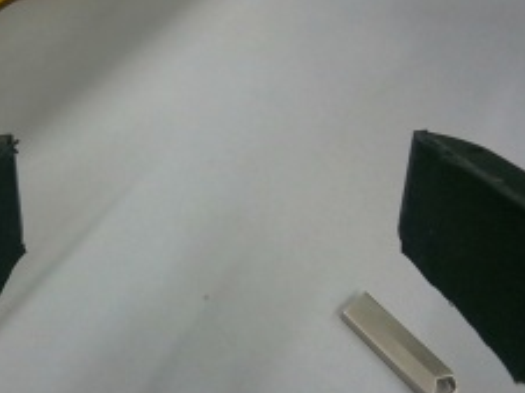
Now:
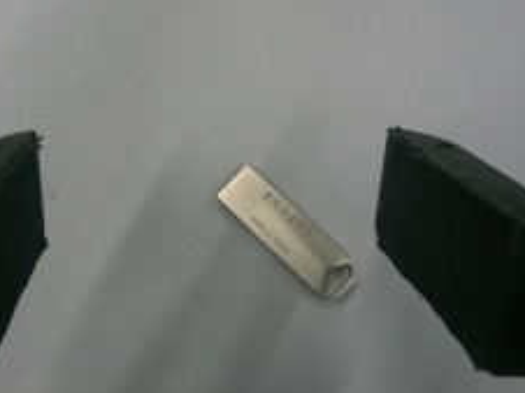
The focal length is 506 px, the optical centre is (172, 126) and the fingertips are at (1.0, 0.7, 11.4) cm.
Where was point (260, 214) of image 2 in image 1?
[378, 330]
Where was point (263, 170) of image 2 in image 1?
[377, 296]
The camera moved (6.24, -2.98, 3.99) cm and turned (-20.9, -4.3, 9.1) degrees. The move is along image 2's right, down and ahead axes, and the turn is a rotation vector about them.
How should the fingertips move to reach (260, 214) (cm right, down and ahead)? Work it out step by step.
Match in image 1: (378, 330)
Lens distortion: small
Corrected for the turn = (378, 330) rotated by (20.9, 4.3, -9.1) degrees = (424, 103)
Shift in x = 424 − 260 = 164 px
Pixels from centre = 424 − 172 = 252 px
Depth = (focal length × move right − pixels from centre × move ahead) / shift = (506 × 6.24 − 252 × 3.99) / 164 = (3157.44 − 1005.48) / 164 = 2151.96 / 164 = 13.1 cm
Right of the camera = (x − centre x) × depth / focal length = (260 − 172) × 13.1 / 506 = 2.3 cm
Down from the camera = (y − centre y) × depth / focal length = (214 − 126) × 13.1 / 506 = 2.3 cm
From the fingertips = (right, down, depth) − fingertips = (2.3, 2.3, 13.1) − (1.0, 0.7, 11.4) = (1.3, 1.6, 1.7) cm
Between the fingers? no
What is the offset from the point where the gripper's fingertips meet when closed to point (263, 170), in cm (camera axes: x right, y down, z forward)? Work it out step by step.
Match in image 1: (377, 296)
Lens distortion: small
Corrected for the turn = (377, 296) rotated by (20.9, 4.3, -9.1) degrees = (423, 72)
Shift in x = 423 − 263 = 160 px
Pixels from centre = 423 − 172 = 251 px
Depth = (focal length × move right − pixels from centre × move ahead) / shift = (506 × 6.24 − 251 × 3.99) / 160 = (3157.44 − 1001.49) / 160 = 2155.95 / 160 = 13.5 cm
Right of the camera = (x − centre x) × depth / focal length = (263 − 172) × 13.5 / 506 = 2.4 cm
Down from the camera = (y − centre y) × depth / focal length = (170 − 126) × 13.5 / 506 = 1.2 cm
From the fingertips = (right, down, depth) − fingertips = (2.4, 1.2, 13.5) − (1.0, 0.7, 11.4) = (1.4, 0.5, 2.1) cm
Between the fingers? no
